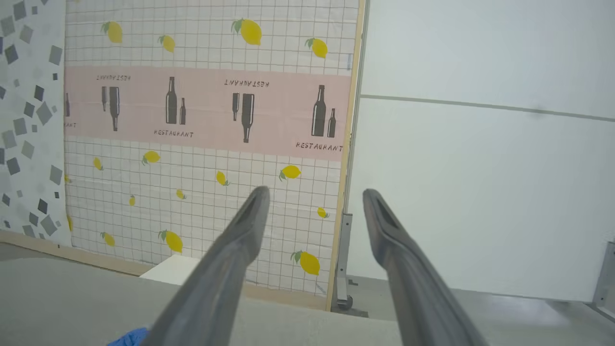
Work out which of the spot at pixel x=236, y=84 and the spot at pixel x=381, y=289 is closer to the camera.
The spot at pixel x=236, y=84
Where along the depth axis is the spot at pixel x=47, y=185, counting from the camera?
1062mm
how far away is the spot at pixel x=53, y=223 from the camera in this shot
1092mm
